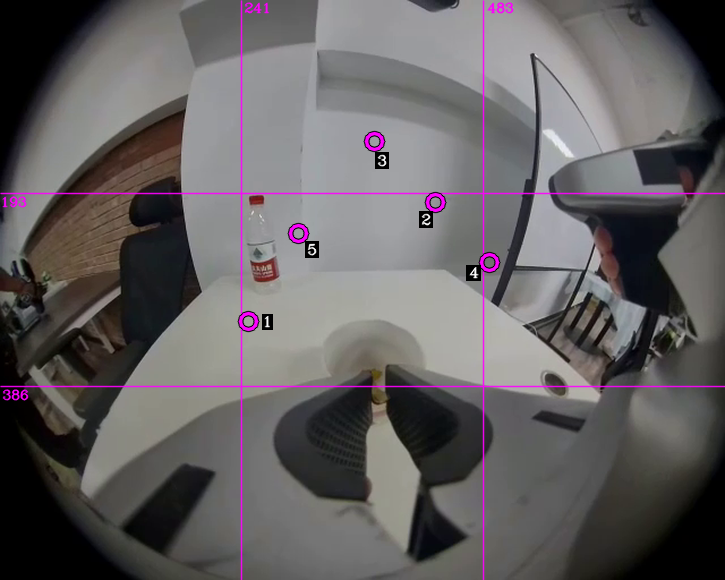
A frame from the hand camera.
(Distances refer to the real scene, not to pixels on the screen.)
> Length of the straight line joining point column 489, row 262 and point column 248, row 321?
106.1 cm.
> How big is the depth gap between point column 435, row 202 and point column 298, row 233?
22.2 cm.
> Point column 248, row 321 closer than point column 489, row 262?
Yes.
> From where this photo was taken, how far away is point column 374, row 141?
46.0 cm.
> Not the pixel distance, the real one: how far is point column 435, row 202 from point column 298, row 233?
53.1 cm.
